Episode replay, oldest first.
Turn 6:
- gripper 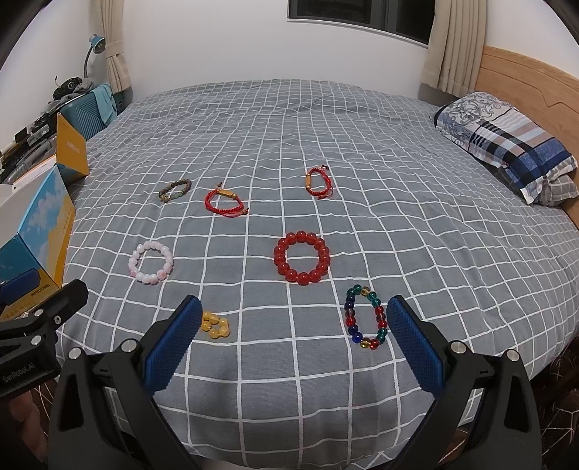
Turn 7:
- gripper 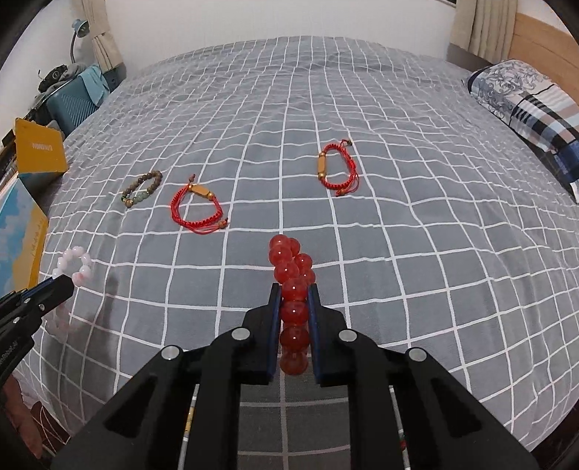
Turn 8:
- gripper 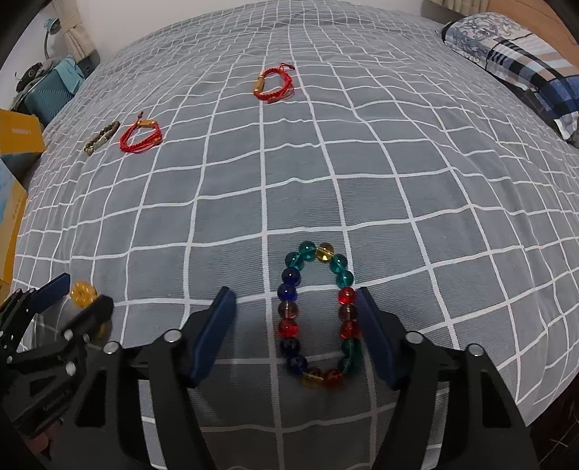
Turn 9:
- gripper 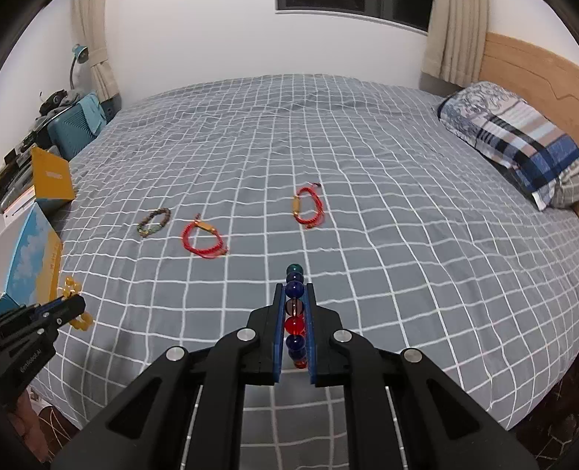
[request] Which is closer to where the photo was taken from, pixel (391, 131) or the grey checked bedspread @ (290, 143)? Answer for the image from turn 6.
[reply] The grey checked bedspread @ (290, 143)
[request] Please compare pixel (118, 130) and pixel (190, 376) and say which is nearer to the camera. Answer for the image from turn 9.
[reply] Pixel (190, 376)
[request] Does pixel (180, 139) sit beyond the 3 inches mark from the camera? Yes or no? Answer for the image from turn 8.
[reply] Yes
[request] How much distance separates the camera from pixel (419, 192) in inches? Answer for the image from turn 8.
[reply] 5.5 inches
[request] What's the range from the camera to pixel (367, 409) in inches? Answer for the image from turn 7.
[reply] 1.7 inches
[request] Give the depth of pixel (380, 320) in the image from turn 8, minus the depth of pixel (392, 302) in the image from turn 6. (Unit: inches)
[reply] -0.8 inches
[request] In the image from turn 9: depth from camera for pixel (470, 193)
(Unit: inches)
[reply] 14.4 inches
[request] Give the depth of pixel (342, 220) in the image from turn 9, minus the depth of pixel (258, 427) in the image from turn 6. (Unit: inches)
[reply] 7.6 inches
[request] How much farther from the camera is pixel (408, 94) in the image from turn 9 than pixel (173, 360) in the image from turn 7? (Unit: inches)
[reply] 29.8 inches
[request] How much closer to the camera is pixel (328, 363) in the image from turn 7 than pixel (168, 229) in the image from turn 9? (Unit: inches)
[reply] 9.7 inches
